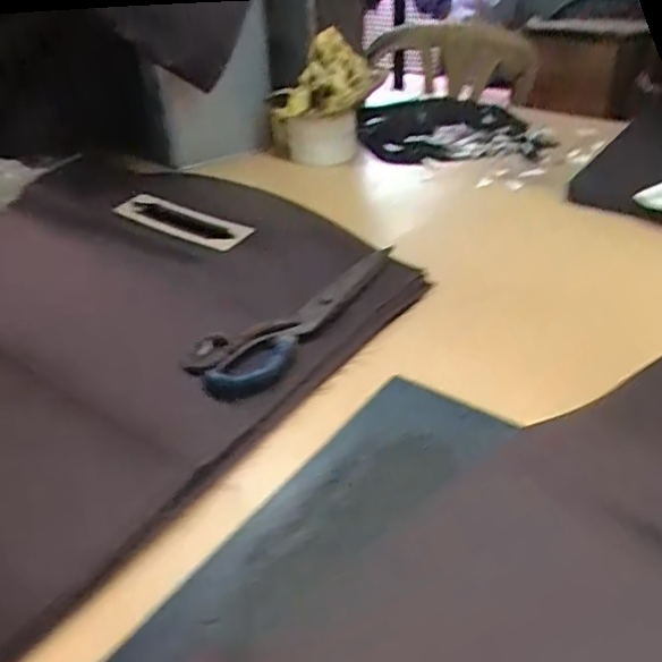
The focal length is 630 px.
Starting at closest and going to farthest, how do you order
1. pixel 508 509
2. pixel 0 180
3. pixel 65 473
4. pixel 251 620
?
pixel 251 620, pixel 508 509, pixel 65 473, pixel 0 180

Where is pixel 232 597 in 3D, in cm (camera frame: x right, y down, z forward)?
(-4.6, 12.6, 29.8)

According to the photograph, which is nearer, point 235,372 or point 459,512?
point 459,512

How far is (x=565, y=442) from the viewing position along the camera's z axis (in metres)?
0.364

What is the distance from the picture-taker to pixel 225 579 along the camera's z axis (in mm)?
304

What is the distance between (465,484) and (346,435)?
75mm

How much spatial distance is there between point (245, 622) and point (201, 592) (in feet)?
0.084

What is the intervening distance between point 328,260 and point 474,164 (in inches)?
12.84

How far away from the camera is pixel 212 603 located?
294mm

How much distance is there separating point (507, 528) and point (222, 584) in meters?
0.143

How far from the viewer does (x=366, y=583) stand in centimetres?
30.5

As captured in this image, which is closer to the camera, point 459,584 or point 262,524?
point 459,584

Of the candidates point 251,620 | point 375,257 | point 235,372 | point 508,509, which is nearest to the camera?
point 251,620

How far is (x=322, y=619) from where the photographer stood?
0.292 meters

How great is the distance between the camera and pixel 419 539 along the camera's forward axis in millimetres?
321

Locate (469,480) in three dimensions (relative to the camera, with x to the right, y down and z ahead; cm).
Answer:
(7.6, 8.2, 34.6)

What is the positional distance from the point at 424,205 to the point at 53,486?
49.1 cm

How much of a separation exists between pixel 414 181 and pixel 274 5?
0.347 m

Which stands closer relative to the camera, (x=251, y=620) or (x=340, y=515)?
(x=251, y=620)

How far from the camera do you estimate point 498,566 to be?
0.303 m

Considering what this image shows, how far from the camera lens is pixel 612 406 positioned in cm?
40.9

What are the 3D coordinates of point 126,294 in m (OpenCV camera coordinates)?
(-0.203, -0.036, 0.626)

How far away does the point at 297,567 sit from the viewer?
313mm
